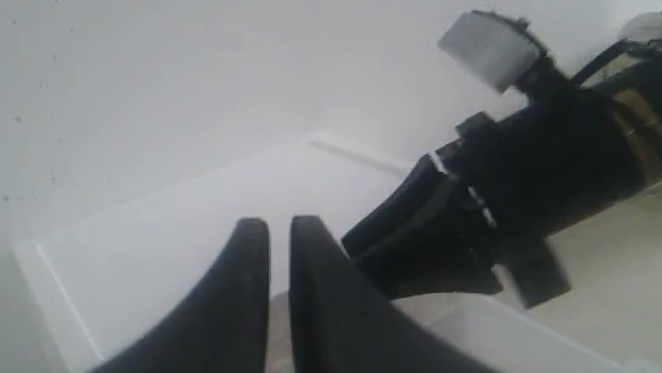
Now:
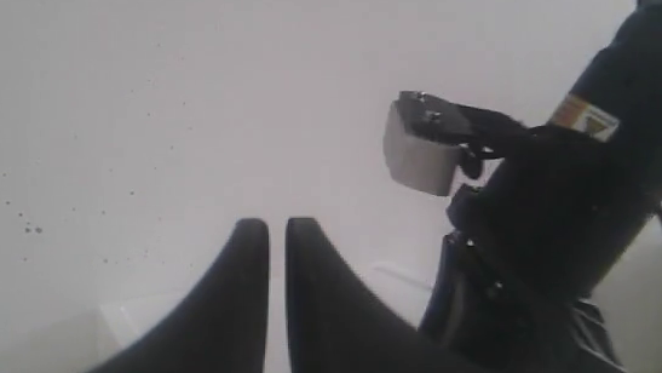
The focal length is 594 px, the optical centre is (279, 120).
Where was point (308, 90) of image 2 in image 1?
out of view
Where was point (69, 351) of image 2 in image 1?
out of view
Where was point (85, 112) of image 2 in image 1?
out of view
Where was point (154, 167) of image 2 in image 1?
[40, 88]
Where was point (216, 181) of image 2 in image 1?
[118, 90]
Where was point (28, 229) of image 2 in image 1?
out of view
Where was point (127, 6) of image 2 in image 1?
out of view
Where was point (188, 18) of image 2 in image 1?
out of view
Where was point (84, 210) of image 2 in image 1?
out of view
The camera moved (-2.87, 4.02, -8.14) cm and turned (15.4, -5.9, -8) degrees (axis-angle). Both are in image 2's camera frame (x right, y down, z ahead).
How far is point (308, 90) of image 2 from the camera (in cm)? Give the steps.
In image 1: out of view, so can't triangulate
Estimated depth ~ 67.6 cm
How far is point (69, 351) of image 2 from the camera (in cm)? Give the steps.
In image 1: out of view, so can't triangulate
Estimated depth ~ 59.9 cm
